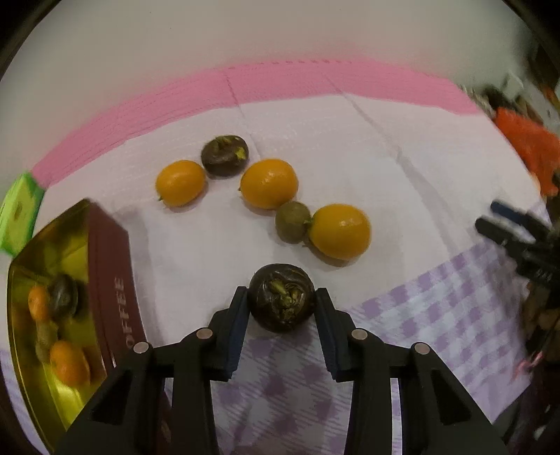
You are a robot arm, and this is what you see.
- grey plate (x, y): no grey plate in this image
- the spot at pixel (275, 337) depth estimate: 13.6 centimetres
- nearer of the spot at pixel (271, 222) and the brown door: not in frame
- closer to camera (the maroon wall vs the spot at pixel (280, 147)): the maroon wall
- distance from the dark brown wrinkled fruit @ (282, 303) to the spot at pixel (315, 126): 20.8 centimetres
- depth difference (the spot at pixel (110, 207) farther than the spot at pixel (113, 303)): 7.2 centimetres
